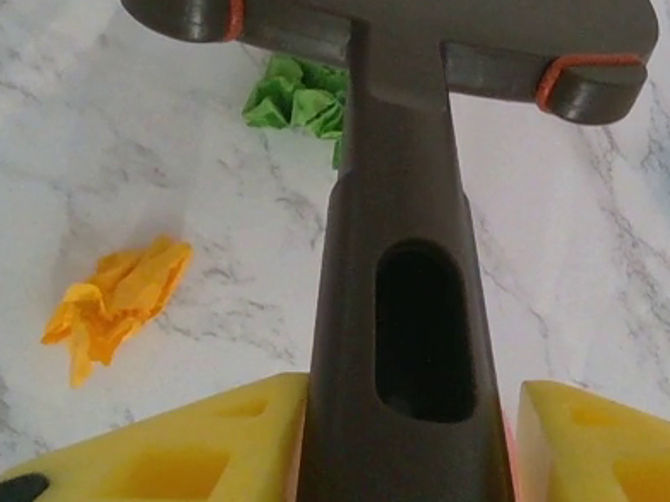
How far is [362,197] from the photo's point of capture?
101mm

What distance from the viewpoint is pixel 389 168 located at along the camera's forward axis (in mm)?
105

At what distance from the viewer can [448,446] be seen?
7.2cm

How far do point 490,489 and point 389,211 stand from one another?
0.137ft

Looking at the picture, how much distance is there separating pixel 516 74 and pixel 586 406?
0.086m

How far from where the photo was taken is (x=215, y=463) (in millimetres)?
74

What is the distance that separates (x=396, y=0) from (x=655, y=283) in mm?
287

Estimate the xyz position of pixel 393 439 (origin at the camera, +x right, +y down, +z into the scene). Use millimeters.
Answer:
(6, 20, 73)

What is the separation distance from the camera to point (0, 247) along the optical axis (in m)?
0.243

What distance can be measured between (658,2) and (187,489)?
405 millimetres

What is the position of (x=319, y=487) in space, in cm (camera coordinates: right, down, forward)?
(-0.1, 2.4, 7.2)

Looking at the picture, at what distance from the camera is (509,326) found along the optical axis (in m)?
0.323

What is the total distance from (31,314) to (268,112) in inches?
4.28

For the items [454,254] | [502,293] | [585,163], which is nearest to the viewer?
[454,254]

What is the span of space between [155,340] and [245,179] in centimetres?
7.1

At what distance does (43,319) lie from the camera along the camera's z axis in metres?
0.247

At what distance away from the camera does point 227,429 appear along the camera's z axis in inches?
3.18

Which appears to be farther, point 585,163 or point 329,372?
point 585,163

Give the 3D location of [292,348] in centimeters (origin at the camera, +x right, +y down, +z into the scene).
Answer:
(-1.7, 3.9, 28.0)

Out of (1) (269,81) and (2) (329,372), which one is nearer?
(2) (329,372)

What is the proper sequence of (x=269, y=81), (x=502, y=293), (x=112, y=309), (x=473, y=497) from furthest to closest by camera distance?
(x=502, y=293) → (x=269, y=81) → (x=112, y=309) → (x=473, y=497)

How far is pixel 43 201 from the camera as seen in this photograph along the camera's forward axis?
0.814 ft
